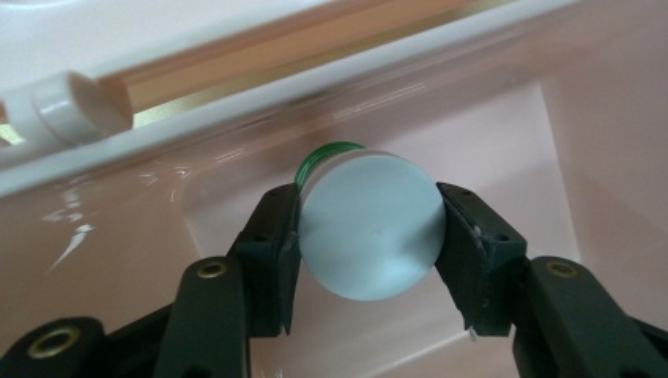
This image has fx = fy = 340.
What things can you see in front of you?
I can see my black gripper fingers, a round white-topped object with a green part behind it, a pale glossy container, and a white rounded piece at the upper left.

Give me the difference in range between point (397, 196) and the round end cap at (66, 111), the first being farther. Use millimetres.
Along the viewing axis, point (397, 196) lies beyond the round end cap at (66, 111) by 43 millimetres.

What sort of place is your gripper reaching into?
A pale, glossy plastic bin or drawer

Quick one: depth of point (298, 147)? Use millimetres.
From the lens, point (298, 147) is about 171 millimetres away.

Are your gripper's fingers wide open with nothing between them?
No, they're holding something.

